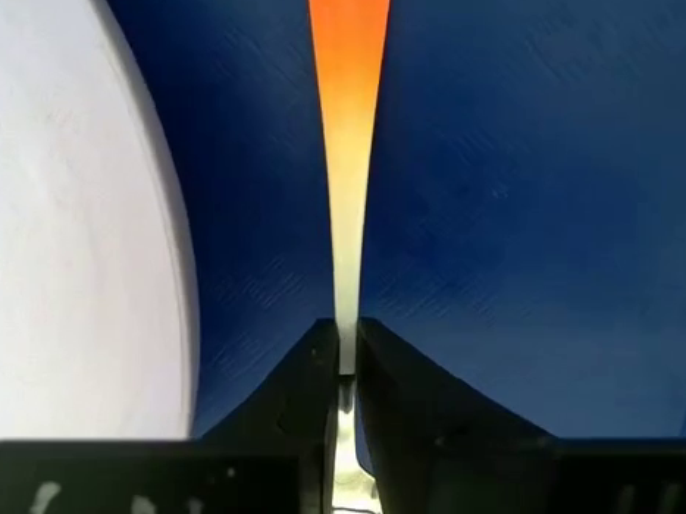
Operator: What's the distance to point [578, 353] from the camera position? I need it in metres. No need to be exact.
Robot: 0.13 m
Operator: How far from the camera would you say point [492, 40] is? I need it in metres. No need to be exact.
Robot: 0.10 m
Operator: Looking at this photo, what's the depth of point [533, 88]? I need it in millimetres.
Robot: 103 mm
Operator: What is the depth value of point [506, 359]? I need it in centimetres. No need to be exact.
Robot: 13 cm
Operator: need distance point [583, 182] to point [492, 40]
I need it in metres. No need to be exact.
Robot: 0.04 m
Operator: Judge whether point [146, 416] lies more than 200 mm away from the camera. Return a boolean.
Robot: false
